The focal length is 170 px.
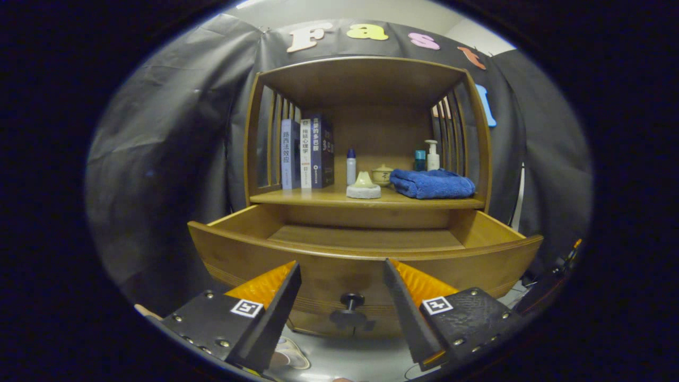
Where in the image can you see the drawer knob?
[351, 302]

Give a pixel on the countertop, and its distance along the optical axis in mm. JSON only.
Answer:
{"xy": [318, 199], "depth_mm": 352}

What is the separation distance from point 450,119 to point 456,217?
35.2 centimetres

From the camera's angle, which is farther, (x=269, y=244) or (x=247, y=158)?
(x=247, y=158)

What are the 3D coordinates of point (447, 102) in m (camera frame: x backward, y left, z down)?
(-0.388, -0.328, -0.344)

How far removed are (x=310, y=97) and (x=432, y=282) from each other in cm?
65.5

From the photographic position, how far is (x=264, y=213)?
38.5cm

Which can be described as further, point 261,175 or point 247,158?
point 261,175

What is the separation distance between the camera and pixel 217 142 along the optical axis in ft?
1.697

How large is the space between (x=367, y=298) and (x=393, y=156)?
23.18 inches

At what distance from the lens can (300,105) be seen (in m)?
0.578

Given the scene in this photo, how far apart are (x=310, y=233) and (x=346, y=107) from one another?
55.9 cm

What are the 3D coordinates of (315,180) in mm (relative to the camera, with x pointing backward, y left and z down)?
(-522, 84, -63)

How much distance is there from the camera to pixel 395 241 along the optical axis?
38.7cm

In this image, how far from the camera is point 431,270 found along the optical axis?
0.457 feet

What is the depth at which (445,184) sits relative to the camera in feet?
1.052

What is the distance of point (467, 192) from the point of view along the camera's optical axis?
0.318 m

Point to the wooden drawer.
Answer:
(366, 254)

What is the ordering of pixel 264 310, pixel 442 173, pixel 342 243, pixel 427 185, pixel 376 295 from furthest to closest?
1. pixel 442 173
2. pixel 342 243
3. pixel 427 185
4. pixel 376 295
5. pixel 264 310

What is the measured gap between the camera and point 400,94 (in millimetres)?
468
